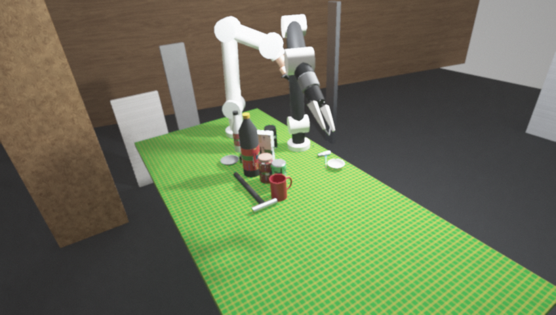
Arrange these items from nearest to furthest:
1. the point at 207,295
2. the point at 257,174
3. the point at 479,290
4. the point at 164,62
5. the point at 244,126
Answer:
the point at 479,290 → the point at 244,126 → the point at 257,174 → the point at 207,295 → the point at 164,62

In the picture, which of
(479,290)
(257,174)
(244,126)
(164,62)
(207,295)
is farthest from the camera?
(164,62)

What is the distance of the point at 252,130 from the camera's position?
1.421 m

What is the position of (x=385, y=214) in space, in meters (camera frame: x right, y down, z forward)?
(0.422, 0.226, 1.247)

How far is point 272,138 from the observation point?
5.082 ft

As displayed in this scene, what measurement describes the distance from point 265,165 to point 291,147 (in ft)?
1.126

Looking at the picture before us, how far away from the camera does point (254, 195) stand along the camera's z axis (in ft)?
4.493

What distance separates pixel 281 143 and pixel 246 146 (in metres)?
0.411

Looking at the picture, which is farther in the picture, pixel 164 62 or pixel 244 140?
pixel 164 62

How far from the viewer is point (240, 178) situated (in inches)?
58.52

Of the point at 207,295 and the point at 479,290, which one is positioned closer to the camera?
the point at 479,290

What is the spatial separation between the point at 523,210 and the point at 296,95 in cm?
193.9

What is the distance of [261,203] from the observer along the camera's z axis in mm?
1310

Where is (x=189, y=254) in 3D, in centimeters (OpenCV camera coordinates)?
(-58.9, 64.5, 209.8)

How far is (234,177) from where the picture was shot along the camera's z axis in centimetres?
154.1

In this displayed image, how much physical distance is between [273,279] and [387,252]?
0.402 metres

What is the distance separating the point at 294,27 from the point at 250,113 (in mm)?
932

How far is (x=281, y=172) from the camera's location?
54.87 inches

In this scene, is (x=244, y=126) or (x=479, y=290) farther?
(x=244, y=126)

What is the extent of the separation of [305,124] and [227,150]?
0.469 metres

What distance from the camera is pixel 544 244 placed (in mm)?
2003

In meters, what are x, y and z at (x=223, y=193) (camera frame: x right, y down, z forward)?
(-0.247, 0.164, 1.429)

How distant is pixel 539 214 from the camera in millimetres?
2234
